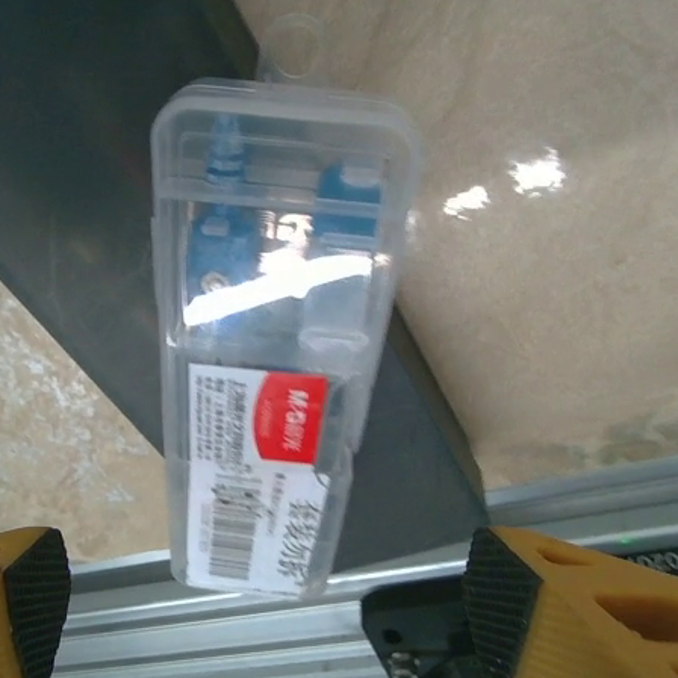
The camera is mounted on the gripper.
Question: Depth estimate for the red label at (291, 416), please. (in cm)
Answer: About 11.7 cm from the camera.

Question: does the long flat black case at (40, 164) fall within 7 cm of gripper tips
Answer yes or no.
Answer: No.

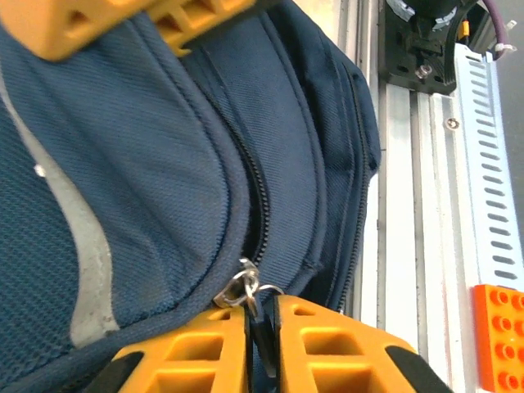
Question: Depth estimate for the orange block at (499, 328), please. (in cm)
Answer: About 20.5 cm from the camera.

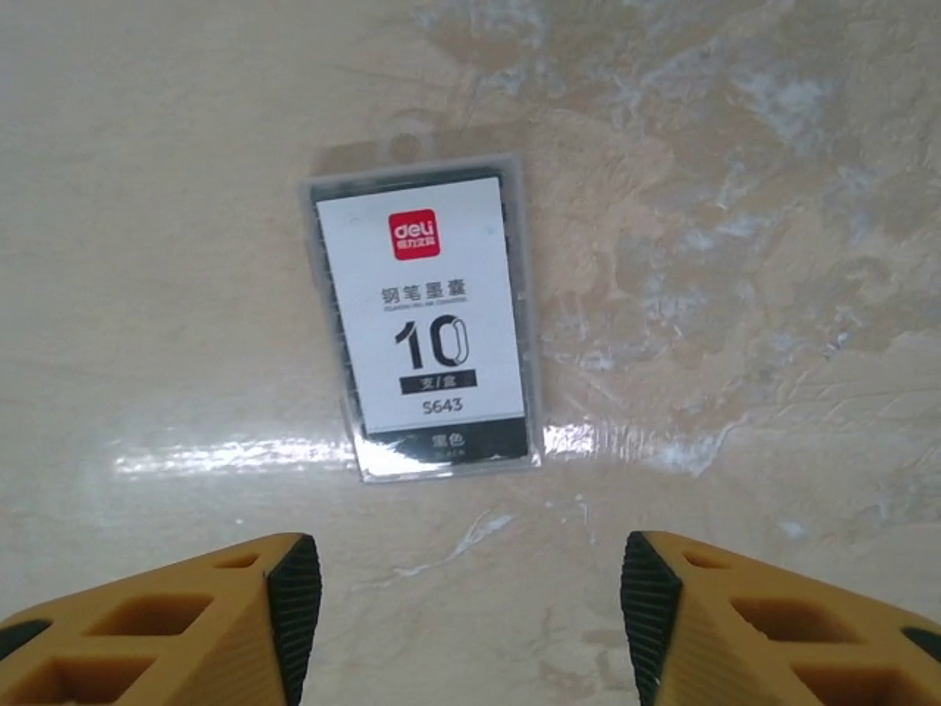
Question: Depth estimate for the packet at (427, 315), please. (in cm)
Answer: About 15.2 cm from the camera.

